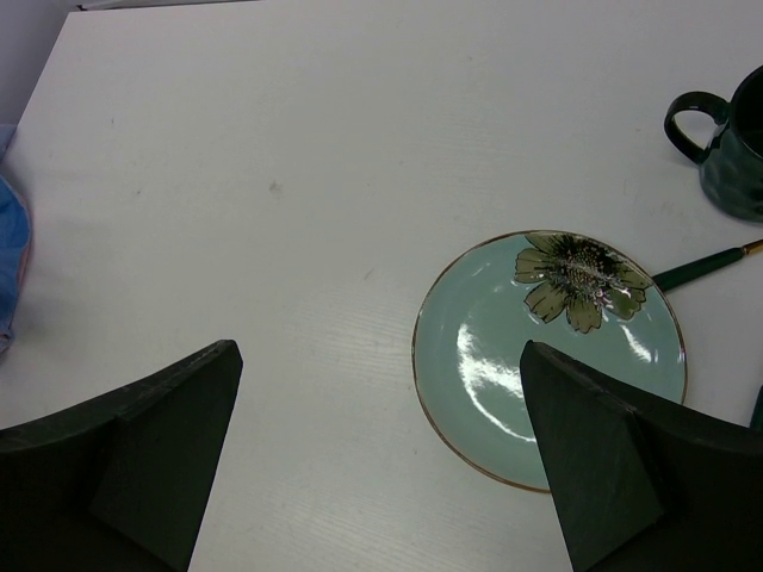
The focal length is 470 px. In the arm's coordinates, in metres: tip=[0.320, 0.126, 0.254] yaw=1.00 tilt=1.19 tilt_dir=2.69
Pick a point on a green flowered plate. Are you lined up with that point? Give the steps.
Green flowered plate: at (557, 288)
Spot straight below the gripper: (476, 403)
Error right in the image: about 0.071 m
Error up in the image: about 0.087 m
Image right, in the arm's axes = (cos(yaw), sin(yaw)) = (cos(1.00), sin(1.00)) = (0.540, 0.841)
Image up, in the arm's axes = (-sin(yaw), cos(yaw)) = (-0.841, 0.540)
Move = error right * image right + error up * image up = 0.071 * (0.540, 0.841) + 0.087 * (-0.841, 0.540) = (-0.035, 0.107) m
Goal = tip + move = (0.320, 0.126) + (-0.035, 0.107) = (0.285, 0.233) m
Distance to move = sqrt((-0.035)^2 + 0.107^2) = 0.113 m
Lined up (within 0.02 m)? 0.113 >= 0.02, so no
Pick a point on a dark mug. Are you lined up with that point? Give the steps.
Dark mug: at (730, 161)
Spot straight below the gripper: (476, 403)
Error right in the image: about 0.190 m
Error up in the image: about 0.152 m
Image right, in the arm's axes = (cos(yaw), sin(yaw)) = (cos(1.00), sin(1.00)) = (0.540, 0.841)
Image up, in the arm's axes = (-sin(yaw), cos(yaw)) = (-0.841, 0.540)
Move = error right * image right + error up * image up = 0.190 * (0.540, 0.841) + 0.152 * (-0.841, 0.540) = (-0.025, 0.242) m
Goal = tip + move = (0.320, 0.126) + (-0.025, 0.242) = (0.295, 0.368) m
Distance to move = sqrt((-0.025)^2 + 0.242^2) = 0.243 m
Lined up (within 0.02 m)? 0.243 >= 0.02, so no
